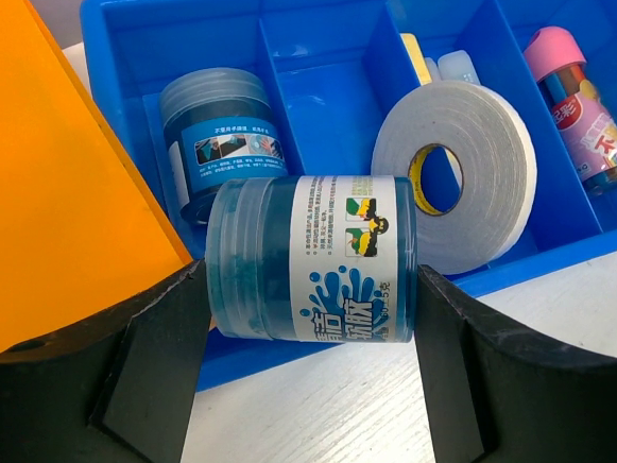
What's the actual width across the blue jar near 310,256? 0.068 meters
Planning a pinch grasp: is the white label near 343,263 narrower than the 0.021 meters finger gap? Nope
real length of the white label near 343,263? 0.056 meters
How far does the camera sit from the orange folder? 0.158 meters
